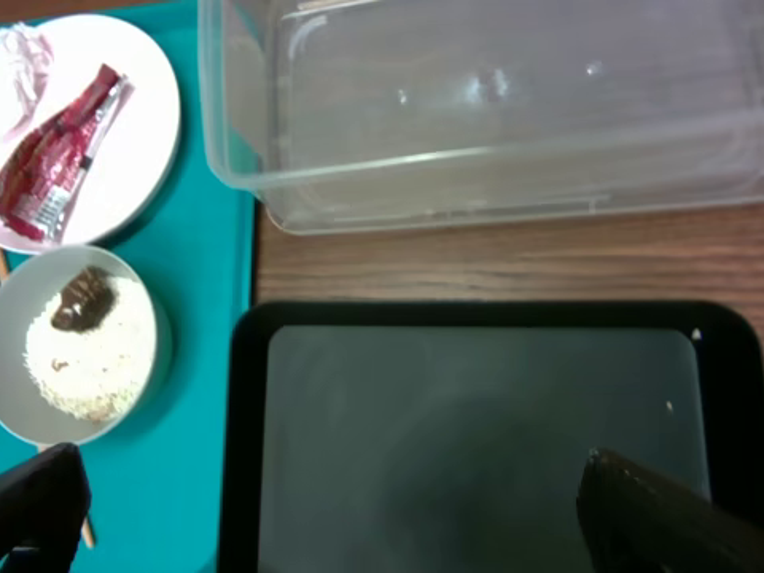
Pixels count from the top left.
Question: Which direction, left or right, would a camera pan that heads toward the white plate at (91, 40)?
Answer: left

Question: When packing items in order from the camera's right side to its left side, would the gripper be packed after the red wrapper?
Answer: no

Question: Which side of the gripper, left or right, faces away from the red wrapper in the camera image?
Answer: right

